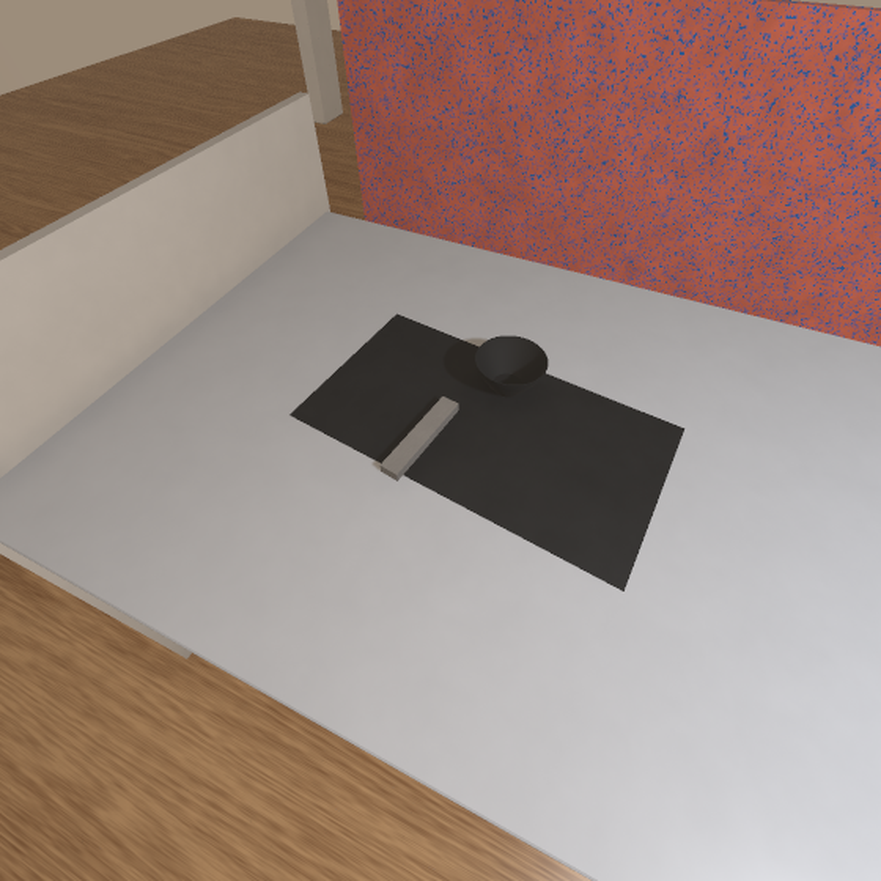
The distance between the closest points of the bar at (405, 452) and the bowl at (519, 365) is 4.9 cm.
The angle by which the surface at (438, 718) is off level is 0°.
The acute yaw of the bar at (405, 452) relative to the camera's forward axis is 34°.
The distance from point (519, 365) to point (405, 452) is 22.8 cm.
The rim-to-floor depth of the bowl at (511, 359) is 5.0 cm.
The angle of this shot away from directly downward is 38°.
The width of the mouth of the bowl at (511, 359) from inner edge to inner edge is 9.9 cm.
